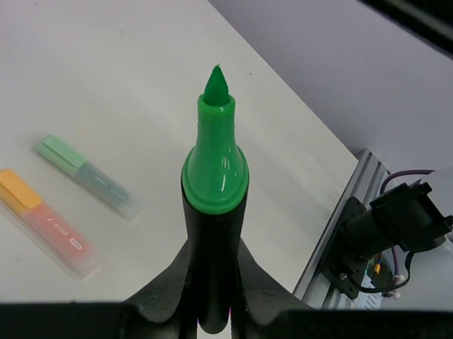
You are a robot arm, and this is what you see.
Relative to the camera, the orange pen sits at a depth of 28.0 cm.
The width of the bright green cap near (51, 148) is 2.3 cm.
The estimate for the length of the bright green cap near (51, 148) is 4.3 cm.
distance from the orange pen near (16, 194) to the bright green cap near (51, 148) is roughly 6.0 cm
